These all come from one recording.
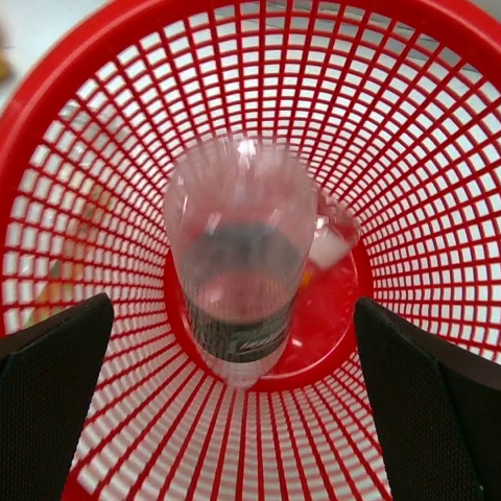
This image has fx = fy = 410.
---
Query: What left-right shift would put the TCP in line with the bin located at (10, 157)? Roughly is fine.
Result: left: 9 centimetres
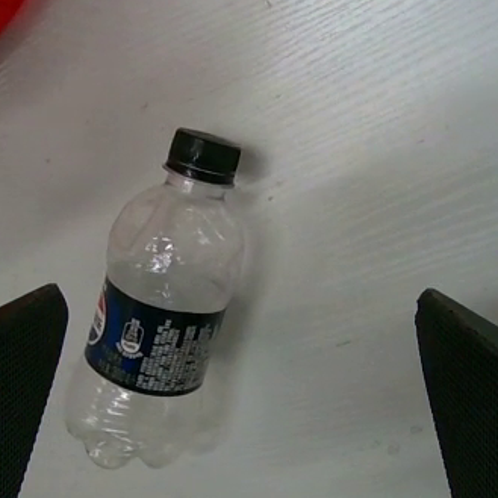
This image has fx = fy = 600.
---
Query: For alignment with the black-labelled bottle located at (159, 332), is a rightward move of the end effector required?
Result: no
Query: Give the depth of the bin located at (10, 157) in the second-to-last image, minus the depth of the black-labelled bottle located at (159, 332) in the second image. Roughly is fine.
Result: -9 centimetres
